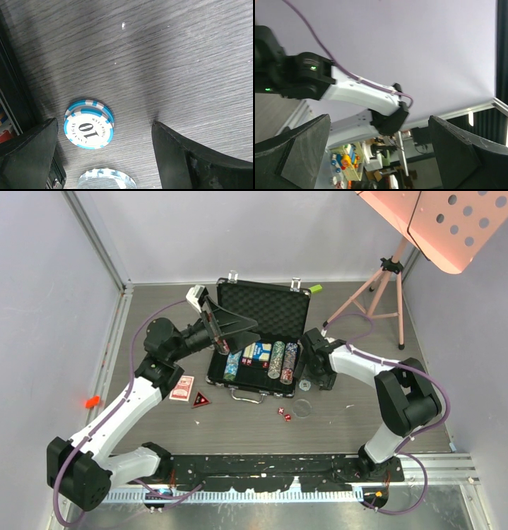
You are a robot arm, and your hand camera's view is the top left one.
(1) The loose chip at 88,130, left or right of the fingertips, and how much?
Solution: 1.2 cm to the left
